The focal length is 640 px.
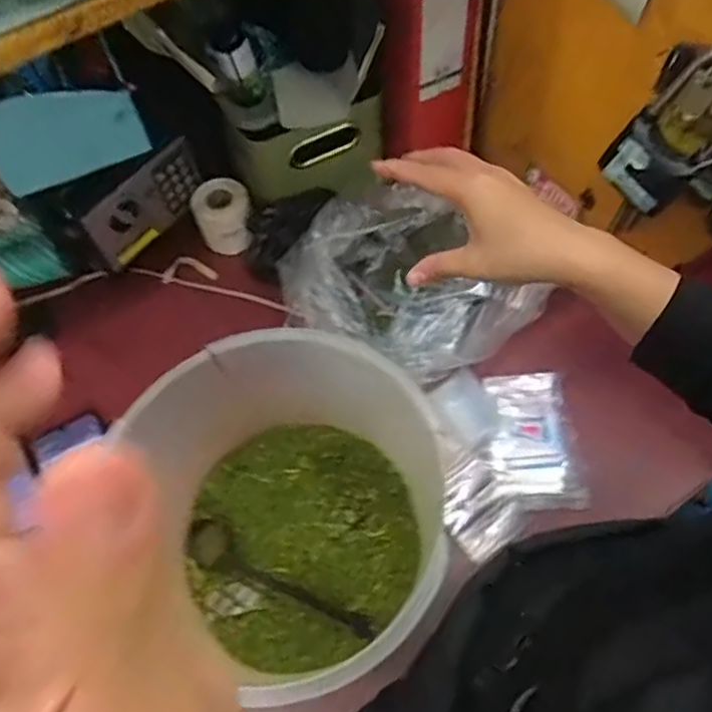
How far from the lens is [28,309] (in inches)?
28.68

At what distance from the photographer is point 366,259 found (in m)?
0.747

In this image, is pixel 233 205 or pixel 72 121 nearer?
pixel 72 121

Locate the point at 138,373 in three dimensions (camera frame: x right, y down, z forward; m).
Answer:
(-0.254, 0.021, 0.763)

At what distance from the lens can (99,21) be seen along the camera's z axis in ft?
1.233

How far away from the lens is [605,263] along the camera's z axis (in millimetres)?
411

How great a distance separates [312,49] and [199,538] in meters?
0.516

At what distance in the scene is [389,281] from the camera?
722mm

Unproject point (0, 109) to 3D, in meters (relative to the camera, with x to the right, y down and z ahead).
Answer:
(-0.319, -0.221, 0.593)

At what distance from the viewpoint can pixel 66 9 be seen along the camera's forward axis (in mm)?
366

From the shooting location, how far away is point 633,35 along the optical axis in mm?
525

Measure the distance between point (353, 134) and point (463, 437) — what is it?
1.210 feet

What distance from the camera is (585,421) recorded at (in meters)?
0.665

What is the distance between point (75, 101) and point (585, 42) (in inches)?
18.52

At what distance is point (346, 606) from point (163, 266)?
1.602 feet

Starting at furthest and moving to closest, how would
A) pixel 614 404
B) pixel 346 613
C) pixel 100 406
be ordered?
pixel 100 406 → pixel 614 404 → pixel 346 613

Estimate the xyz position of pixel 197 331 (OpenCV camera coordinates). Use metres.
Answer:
(-0.190, -0.029, 0.778)

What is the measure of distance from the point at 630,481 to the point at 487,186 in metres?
0.373

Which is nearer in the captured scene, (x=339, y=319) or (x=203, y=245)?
(x=339, y=319)

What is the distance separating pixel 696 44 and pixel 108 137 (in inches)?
20.50

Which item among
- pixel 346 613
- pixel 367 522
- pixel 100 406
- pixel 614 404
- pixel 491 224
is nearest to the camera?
pixel 491 224

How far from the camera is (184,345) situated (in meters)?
0.775

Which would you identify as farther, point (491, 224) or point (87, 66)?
point (87, 66)
